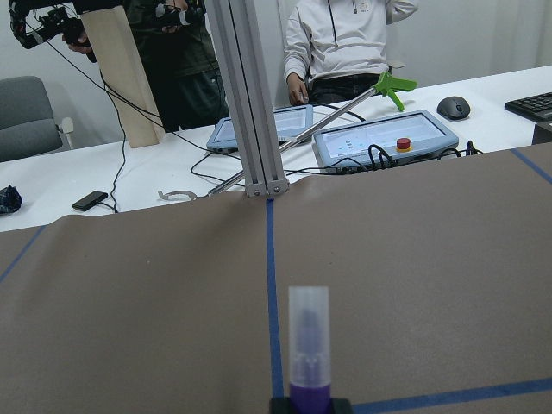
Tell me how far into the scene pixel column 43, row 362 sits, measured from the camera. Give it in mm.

427 mm

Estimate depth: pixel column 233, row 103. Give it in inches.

22.5 in

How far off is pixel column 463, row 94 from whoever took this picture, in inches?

45.7 in

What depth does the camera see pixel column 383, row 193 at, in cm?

60.1 cm

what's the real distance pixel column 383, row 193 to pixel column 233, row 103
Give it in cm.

26.0 cm

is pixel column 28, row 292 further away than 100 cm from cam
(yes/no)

no

